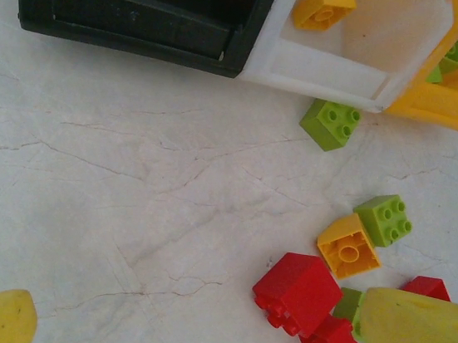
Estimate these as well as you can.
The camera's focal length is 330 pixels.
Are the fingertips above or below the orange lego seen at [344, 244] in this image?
below
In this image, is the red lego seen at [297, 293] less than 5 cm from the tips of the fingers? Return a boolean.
false
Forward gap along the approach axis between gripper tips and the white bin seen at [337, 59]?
about 6.0 in
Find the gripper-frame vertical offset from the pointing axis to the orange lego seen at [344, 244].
2.6 in down
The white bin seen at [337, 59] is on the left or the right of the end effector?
right
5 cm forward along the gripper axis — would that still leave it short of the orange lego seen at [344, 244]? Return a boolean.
true
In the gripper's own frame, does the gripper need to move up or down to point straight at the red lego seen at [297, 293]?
down
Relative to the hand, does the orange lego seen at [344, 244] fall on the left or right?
right
